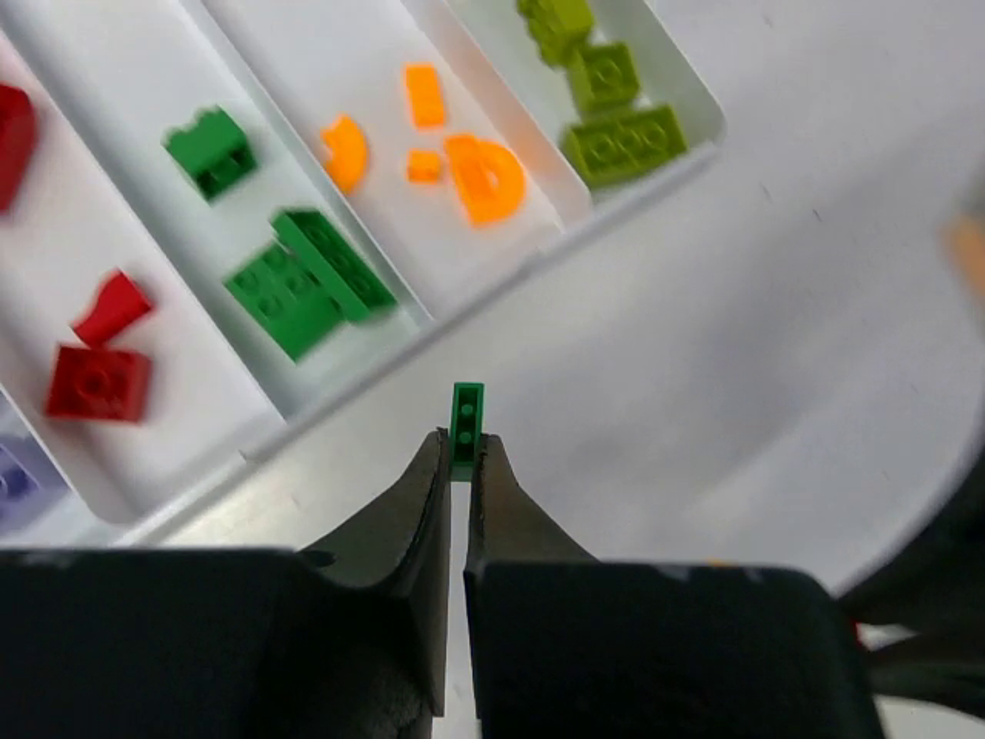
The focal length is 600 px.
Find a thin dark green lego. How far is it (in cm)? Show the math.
Location: (305, 231)
Edge pixels: (287, 209), (375, 313)
Size in the image = √((375 - 287)² + (313 - 209)²) = 136 px
Actual size ≈ 6.4 cm
Depth = focal length · actual size / size in the image = 600 · 6.4 / 136 = 28.2 cm
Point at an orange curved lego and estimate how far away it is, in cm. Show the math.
Location: (343, 139)
Edge pixels: (328, 129), (362, 176)
Size in the image = √((362 - 328)² + (176 - 129)²) = 58 px
Actual size ≈ 3.1 cm
Depth = focal length · actual size / size in the image = 600 · 3.1 / 58 = 32.1 cm
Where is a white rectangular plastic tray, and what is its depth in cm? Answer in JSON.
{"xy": [117, 76], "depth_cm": 29.9}
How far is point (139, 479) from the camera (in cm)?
27.3
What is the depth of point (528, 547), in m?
0.08
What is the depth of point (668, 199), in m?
0.35
